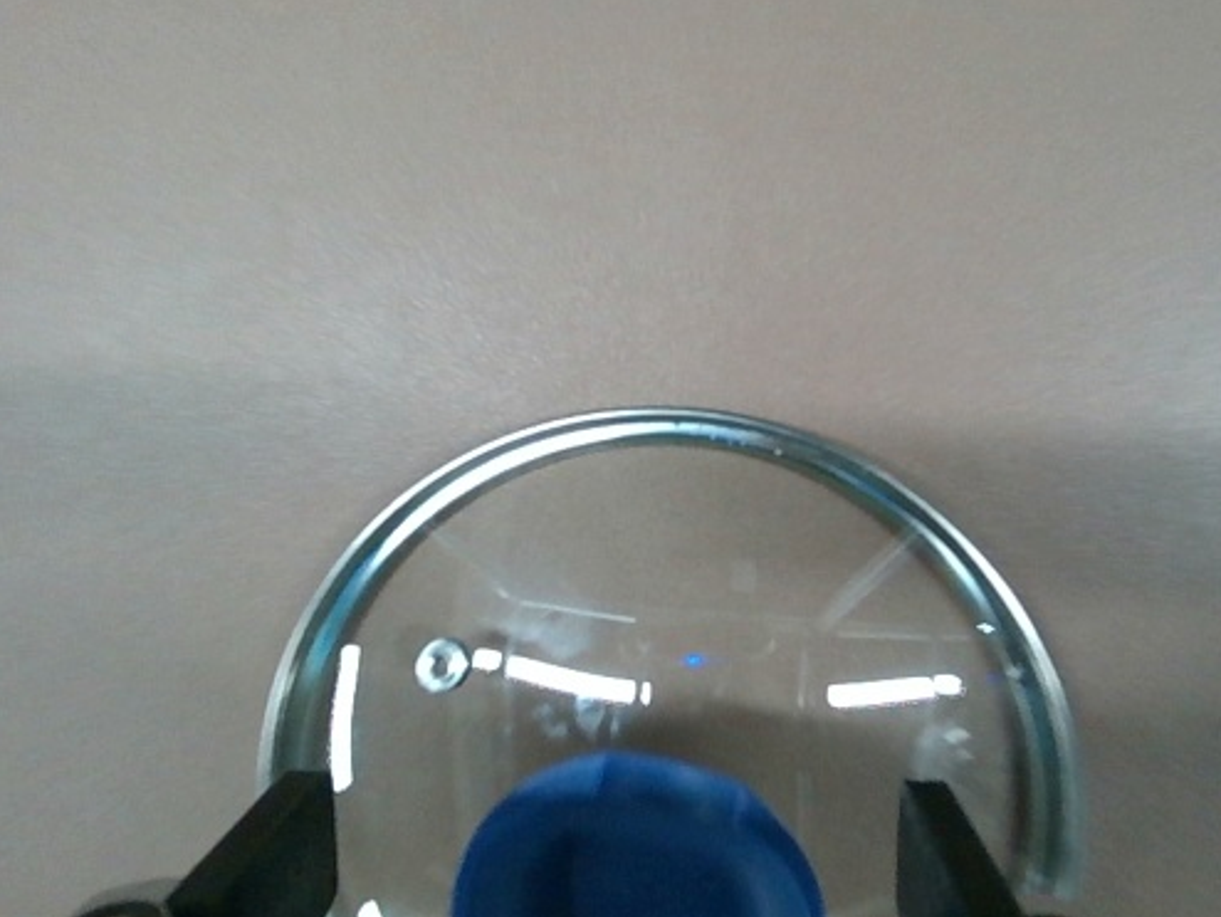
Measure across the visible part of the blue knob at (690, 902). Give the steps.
Actual size: about 6.4 cm
Opposite edges: (453, 902), (821, 902)
Size in pixels = 821 - 453 = 368 px
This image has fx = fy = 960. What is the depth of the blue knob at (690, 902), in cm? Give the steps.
Depth = focal length * actual size / size in pixels = 960 * 6.4 / 368 = 16.7 cm
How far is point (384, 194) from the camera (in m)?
0.206
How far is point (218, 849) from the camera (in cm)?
12.4
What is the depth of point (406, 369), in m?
0.206
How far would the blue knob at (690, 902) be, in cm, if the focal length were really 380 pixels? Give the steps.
Depth = focal length * actual size / size in pixels = 380 * 6.4 / 368 = 6.6 cm
